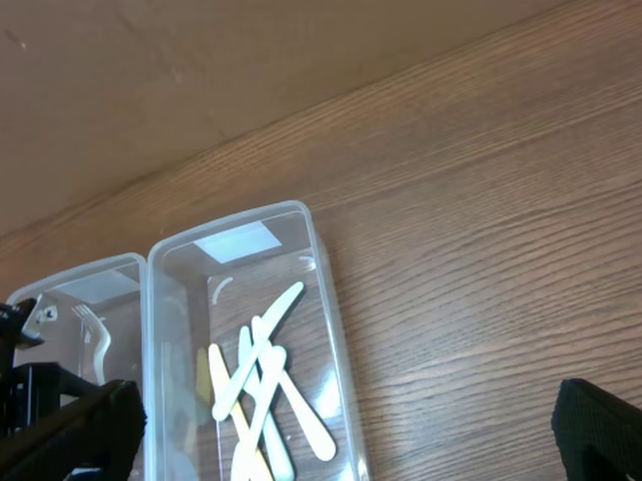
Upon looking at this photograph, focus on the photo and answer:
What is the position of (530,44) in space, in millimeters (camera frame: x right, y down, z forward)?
(266, -249, 534)

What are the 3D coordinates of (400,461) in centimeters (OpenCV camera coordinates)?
(7.7, 21.4, 41.4)

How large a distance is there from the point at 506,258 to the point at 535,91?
21.7 cm

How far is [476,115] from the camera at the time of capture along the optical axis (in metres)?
0.522

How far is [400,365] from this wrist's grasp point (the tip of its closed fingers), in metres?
0.373

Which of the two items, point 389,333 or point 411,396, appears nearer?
point 411,396

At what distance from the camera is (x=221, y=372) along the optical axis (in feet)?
1.639

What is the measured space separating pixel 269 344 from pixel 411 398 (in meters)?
0.165

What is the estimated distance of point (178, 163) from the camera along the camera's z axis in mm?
649

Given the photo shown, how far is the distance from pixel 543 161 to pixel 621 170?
0.077 m

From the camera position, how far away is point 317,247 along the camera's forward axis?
435mm

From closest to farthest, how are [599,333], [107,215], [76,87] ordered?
1. [599,333]
2. [76,87]
3. [107,215]

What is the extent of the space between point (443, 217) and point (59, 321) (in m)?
0.496

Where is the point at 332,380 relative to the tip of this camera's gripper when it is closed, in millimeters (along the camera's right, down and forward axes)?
(8, 115, 368)

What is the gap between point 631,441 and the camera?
67 millimetres

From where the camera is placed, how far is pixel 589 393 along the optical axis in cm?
8.0

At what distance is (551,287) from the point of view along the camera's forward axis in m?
0.425

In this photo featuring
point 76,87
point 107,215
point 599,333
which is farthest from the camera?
point 107,215

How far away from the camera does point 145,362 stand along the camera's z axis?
0.432 metres

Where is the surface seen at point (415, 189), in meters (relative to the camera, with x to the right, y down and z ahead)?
(0.113, -0.061, 0.513)

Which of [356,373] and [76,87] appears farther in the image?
[76,87]

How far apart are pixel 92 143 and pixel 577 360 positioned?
0.616 meters

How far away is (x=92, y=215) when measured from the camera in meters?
0.665

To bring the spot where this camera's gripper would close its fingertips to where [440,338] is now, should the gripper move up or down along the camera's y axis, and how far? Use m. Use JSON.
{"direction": "down", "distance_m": 0.067}

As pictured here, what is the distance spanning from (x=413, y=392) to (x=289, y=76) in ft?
1.317

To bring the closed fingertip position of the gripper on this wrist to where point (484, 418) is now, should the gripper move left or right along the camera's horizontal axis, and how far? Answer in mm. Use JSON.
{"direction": "right", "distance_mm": 151}
